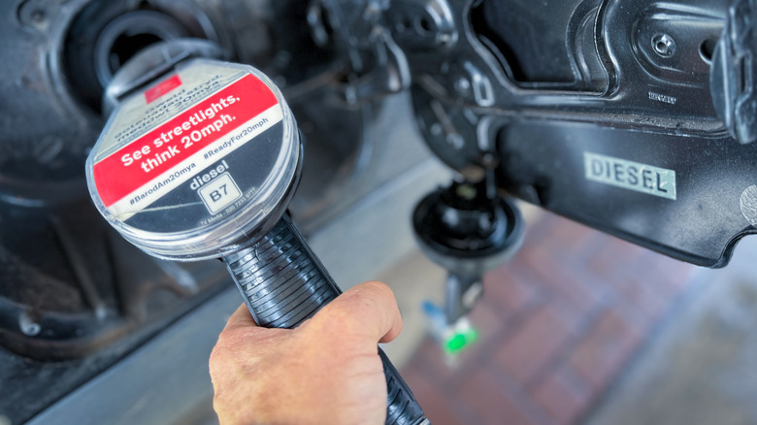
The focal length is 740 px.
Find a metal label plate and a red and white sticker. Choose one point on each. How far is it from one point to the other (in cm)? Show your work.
Metal label plate: at (630, 175), depth ≈ 44.6 cm
Red and white sticker: at (184, 146), depth ≈ 38.9 cm
Gap across the image ≈ 25.5 cm
Depth gap = 44.6 − 38.9 = 5.7 cm
Distance = √(gap across the image² + depth gap²) = √(25.5² + 5.7²) = 26.1 cm
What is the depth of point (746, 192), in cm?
38.7
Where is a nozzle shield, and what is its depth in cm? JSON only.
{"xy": [197, 162], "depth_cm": 38.6}
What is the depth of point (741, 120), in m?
0.326
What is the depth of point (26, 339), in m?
0.510
